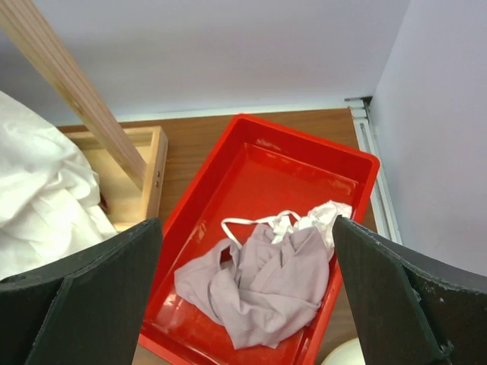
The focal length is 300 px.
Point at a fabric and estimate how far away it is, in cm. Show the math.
Position in the image: (264, 294)
Edges: (211, 318), (323, 243)
Size in the image = √((323 - 211)² + (318 - 243)²) = 135 px
Physical size ≈ 21.3 cm
Distance from the camera = focal length · physical size / size in the image = 300 · 21.3 / 135 = 47.3 cm
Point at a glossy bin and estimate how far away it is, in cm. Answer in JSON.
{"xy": [266, 167], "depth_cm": 62.1}
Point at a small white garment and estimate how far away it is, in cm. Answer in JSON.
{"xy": [53, 218], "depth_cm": 49.8}
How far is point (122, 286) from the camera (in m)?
0.10
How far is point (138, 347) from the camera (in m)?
0.48
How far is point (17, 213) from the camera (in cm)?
46.0
